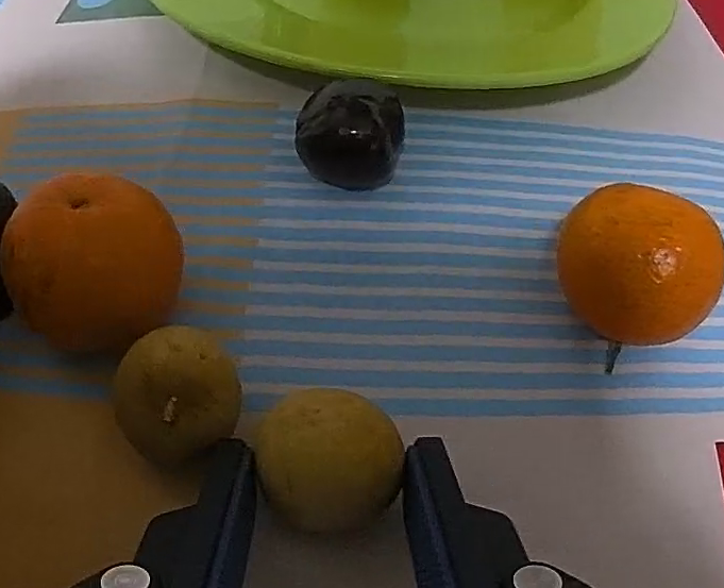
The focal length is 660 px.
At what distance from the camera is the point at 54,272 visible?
12.2cm

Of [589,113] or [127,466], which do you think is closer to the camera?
[127,466]

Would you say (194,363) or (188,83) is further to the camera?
(188,83)

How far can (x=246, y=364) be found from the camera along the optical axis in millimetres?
146

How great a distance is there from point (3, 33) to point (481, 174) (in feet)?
0.653

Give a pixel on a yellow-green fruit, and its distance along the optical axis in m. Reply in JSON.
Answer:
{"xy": [327, 457], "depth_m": 0.110}

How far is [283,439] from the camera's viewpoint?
11.3cm

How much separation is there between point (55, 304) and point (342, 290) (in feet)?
0.222

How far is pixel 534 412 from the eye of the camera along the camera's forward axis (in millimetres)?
142

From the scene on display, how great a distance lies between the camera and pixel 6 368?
14.1 cm

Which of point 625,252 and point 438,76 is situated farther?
point 438,76

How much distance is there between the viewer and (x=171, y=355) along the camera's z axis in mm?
119

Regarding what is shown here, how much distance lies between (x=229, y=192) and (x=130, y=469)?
3.18 inches

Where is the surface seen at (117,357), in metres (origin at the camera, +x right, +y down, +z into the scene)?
(-0.057, 0.015, 0.144)

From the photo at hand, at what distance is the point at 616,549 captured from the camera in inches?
4.89

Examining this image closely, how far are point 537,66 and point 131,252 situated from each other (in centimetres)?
13.2

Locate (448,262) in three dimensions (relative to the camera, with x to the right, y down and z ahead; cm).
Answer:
(2.2, -0.8, 16.5)

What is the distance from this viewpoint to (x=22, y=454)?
5.10 inches
